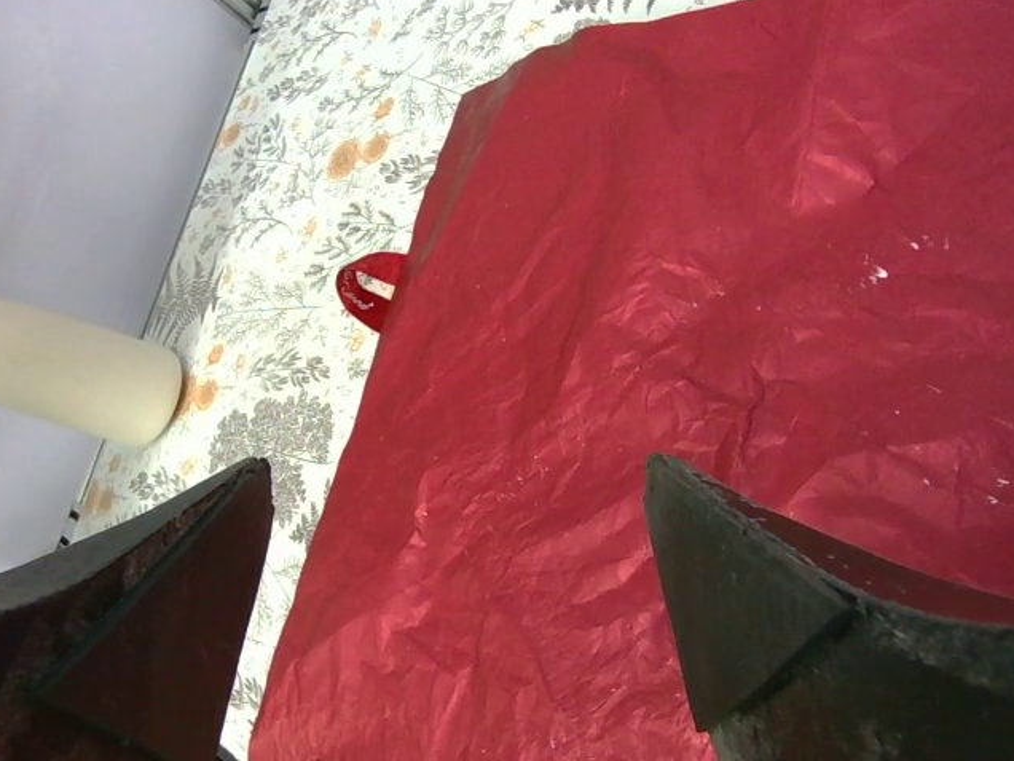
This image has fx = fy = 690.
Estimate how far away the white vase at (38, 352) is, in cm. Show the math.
Actual size ~ 8.4 cm
Edges: (20, 410), (51, 313)
Apparent size = sqrt((51 - 20)**2 + (410 - 313)**2) = 102 px
Distance = focal length * actual size / apparent size = 690 * 8.4 / 102 = 56.8 cm
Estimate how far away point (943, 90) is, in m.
0.307
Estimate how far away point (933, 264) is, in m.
0.291
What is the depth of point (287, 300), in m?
0.585
